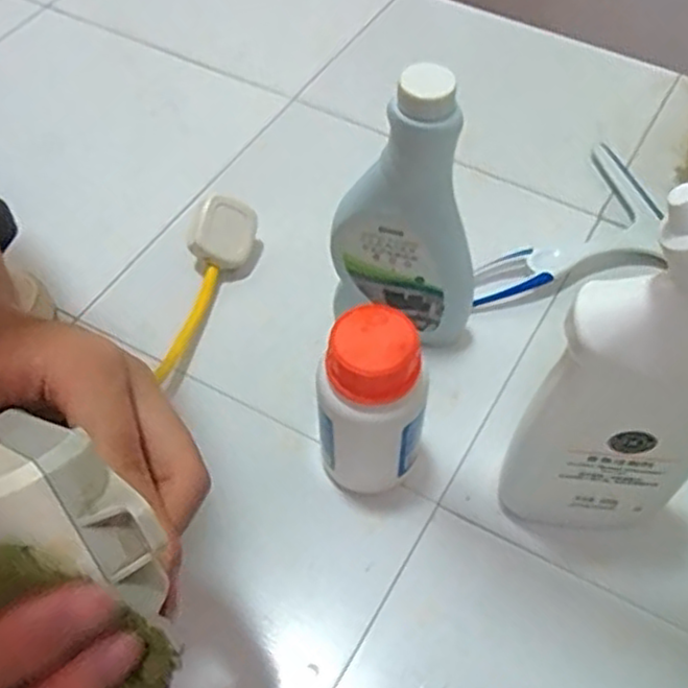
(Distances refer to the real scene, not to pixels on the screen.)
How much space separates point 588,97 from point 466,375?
36.0 centimetres

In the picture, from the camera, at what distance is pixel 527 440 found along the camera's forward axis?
1.259 ft

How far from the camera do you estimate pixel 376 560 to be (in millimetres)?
442

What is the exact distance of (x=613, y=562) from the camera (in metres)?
0.44

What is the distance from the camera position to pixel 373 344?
1.258 ft

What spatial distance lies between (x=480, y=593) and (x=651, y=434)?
0.14 meters

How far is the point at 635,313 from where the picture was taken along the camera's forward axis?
31.3 centimetres

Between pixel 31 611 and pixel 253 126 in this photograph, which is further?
pixel 253 126

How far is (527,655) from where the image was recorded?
0.41 m

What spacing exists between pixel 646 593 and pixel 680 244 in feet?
0.81

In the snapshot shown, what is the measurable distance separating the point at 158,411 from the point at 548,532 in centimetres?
28.2

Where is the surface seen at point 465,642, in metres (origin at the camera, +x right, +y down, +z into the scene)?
(0.071, 0.175, 0.409)

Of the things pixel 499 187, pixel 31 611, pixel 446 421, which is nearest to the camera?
pixel 31 611

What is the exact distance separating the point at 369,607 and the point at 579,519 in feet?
0.46

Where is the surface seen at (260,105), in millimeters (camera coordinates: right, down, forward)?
(-78, -221, 730)

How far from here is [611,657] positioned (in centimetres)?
40.6

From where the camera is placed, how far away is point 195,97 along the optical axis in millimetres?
734

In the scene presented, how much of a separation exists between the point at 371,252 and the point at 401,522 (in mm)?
174

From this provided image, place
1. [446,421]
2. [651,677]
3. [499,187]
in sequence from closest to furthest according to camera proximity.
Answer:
1. [651,677]
2. [446,421]
3. [499,187]

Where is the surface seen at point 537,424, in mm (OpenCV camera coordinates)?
(99, 43, 371)

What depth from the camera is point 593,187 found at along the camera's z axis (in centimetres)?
65.4

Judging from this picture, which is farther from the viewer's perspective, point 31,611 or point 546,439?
point 546,439

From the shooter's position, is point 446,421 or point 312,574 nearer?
point 312,574
